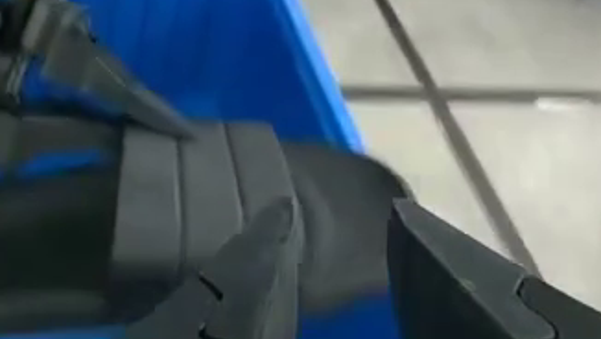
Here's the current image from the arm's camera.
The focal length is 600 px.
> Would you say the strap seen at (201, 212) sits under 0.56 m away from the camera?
yes
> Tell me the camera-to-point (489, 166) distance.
roughly 2.12 m
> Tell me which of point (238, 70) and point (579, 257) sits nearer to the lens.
point (238, 70)
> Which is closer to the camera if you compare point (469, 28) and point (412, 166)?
point (412, 166)
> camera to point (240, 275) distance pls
roughly 0.08 m
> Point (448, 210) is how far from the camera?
roughly 1.93 m
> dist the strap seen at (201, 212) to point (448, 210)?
roughly 1.76 m
